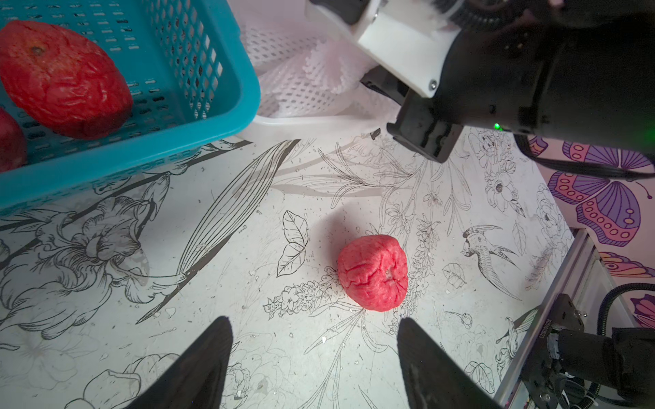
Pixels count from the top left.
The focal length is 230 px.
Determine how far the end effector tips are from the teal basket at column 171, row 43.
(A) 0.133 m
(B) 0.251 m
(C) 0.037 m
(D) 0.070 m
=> (B)
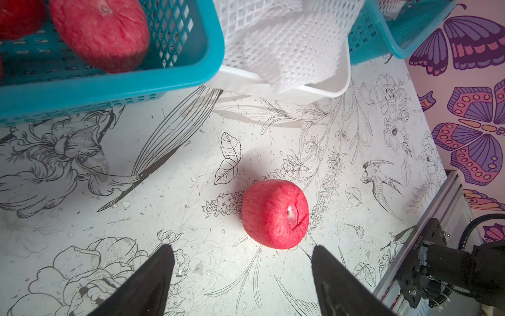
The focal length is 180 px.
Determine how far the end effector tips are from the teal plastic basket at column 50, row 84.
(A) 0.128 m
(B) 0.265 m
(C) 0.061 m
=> (A)
